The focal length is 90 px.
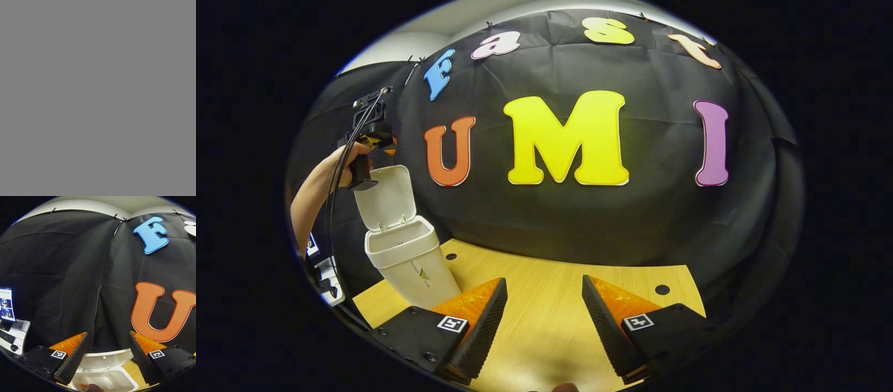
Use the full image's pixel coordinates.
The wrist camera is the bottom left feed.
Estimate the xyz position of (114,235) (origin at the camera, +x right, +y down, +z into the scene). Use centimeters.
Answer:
(10.5, -53.7, 54.6)

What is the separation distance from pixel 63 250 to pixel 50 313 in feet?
1.799

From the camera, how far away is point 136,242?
398 mm

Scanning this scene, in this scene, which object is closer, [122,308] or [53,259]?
[122,308]

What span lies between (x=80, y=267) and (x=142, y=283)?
0.412 meters

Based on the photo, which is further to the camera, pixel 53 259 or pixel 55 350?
pixel 53 259

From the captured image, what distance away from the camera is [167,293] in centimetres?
26.4

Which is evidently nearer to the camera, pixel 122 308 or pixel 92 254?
pixel 122 308

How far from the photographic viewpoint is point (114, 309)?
1.548 feet

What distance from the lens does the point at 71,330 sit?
0.627m

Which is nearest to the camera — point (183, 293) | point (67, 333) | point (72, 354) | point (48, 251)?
point (72, 354)

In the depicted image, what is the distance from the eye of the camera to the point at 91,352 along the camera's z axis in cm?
63.5

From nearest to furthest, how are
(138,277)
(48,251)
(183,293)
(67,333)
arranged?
(183,293), (138,277), (48,251), (67,333)

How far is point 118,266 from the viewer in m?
0.476

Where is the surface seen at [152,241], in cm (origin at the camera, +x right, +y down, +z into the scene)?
(26.6, -32.3, 31.3)

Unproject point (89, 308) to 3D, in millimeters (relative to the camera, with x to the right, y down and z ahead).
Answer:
(-61, 116, 609)

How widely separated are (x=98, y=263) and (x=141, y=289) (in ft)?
1.192

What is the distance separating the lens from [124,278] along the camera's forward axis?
442 millimetres

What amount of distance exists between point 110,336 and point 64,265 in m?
0.642

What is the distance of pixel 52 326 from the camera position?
2.103ft

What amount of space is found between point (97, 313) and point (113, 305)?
18.2 centimetres

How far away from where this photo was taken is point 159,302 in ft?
0.952

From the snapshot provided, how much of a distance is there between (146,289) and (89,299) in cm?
38.2
